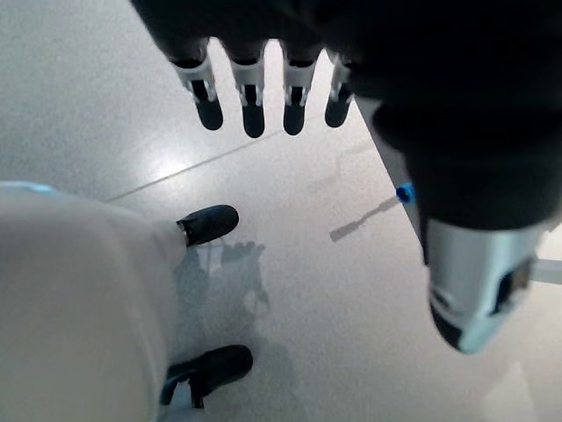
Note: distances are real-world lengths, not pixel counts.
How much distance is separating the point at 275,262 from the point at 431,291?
0.527 m

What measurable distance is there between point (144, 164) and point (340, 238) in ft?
1.564

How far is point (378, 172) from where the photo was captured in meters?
0.723

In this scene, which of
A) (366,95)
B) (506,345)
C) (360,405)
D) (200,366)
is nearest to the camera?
(366,95)

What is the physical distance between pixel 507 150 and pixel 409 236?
71.1 cm

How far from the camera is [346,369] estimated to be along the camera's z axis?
25.69 inches

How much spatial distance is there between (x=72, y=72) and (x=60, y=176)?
228 millimetres

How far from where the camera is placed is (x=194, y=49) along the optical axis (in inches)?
3.92

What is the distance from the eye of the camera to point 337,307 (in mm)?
658

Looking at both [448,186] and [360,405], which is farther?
[360,405]

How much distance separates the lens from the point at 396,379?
0.679 meters

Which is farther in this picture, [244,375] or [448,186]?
[244,375]

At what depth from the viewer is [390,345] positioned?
680 millimetres

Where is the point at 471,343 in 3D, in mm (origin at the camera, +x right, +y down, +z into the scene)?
(84, 54, 125)

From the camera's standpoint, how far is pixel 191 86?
0.142 metres

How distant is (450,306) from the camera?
113 mm

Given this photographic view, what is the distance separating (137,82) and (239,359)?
2.128ft

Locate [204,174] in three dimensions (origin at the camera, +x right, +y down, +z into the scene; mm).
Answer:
(-187, -116, 618)

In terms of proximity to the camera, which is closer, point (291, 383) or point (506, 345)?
point (291, 383)

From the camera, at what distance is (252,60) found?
0.128 meters

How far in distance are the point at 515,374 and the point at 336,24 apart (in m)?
1.042

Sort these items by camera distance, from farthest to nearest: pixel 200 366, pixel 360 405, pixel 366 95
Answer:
pixel 360 405 > pixel 200 366 > pixel 366 95

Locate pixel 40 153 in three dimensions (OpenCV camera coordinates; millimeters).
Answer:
(-499, -147, 555)
